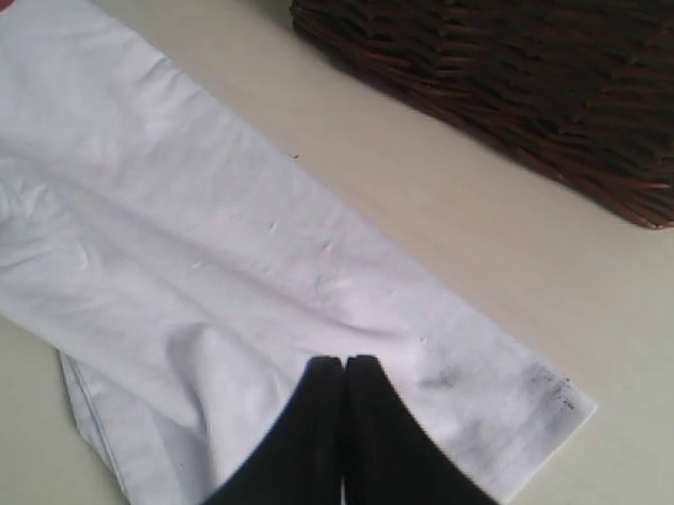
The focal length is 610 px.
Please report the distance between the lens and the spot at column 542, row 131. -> I'd estimate 33.8 centimetres.
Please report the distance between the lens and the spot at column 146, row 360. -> I'd estimate 33.0 centimetres.
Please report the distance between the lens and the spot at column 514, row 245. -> I'd estimate 36.1 centimetres.
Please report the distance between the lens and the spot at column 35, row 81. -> I'd estimate 38.0 centimetres.
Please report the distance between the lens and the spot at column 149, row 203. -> I'd estimate 35.8 centimetres.
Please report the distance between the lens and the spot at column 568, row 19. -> I'd estimate 25.5 centimetres.
